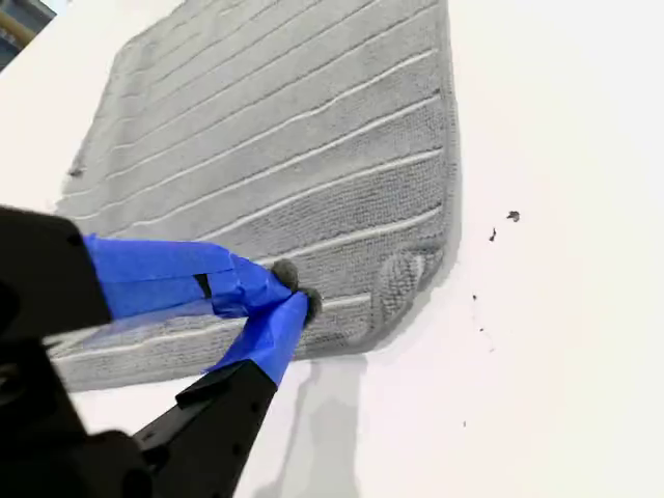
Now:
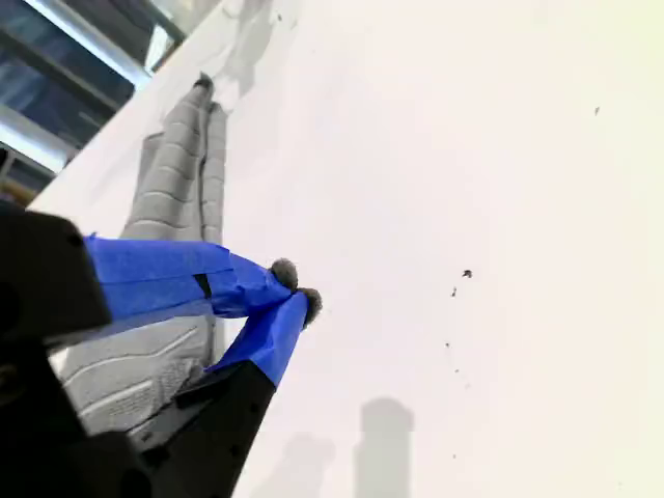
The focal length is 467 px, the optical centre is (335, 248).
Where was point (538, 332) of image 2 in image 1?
[591, 302]
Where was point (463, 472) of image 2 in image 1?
[469, 442]
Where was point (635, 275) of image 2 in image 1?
out of view
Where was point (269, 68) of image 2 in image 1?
out of view
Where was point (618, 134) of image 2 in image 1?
out of view
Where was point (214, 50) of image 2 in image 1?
out of view
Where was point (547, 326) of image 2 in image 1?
[603, 296]
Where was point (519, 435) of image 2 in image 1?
[543, 415]
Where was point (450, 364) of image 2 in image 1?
[475, 319]
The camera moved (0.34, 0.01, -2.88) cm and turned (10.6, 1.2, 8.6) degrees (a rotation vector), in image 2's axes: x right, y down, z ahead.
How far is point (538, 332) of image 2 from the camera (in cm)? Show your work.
Same point in image 1: (591, 302)
Lens distortion: small
Corrected for the turn = (591, 302) rotated by (-10.6, -1.2, -8.6) degrees = (598, 351)
Parallax in x = 598 - 538 = 60 px
Pixels from centre = 598 - 335 = 263 px
Depth = (focal length * move right - pixels from centre * move ahead) / parallax = (467 * 0.34 - 263 * (-2.88)) / 60 = (158.78 - (-757.44)) / 60 = 916.22 / 60 = 15.3 cm
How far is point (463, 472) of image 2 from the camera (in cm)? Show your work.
Same point in image 1: (469, 442)
Lens distortion: small
Corrected for the turn = (469, 442) rotated by (-10.6, -1.2, -8.6) degrees = (508, 526)
Parallax in y = 526 - 472 = 54 px
Pixels from centre = 526 - 248 = 278 px
Depth = (focal length * move down - pixels from centre * move ahead) / parallax = (467 * 0.01 - 278 * (-2.88)) / 54 = (4.67 - (-800.64)) / 54 = 805.31 / 54 = 14.9 cm
